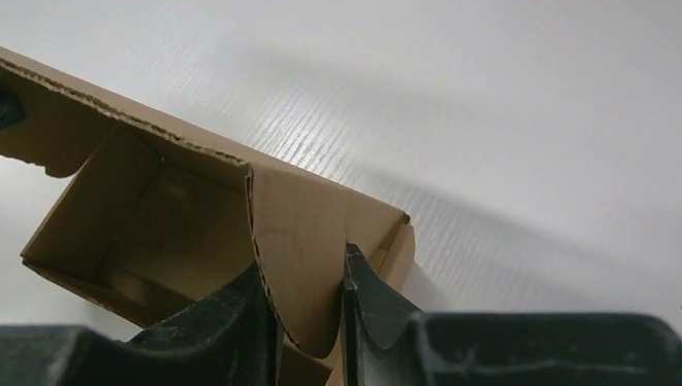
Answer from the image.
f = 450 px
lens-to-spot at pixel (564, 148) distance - 0.248m
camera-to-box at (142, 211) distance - 0.280m
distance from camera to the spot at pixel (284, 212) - 0.098m
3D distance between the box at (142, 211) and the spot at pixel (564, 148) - 0.254m
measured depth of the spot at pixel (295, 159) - 0.279m
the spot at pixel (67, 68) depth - 0.355m
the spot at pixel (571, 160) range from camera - 0.245m
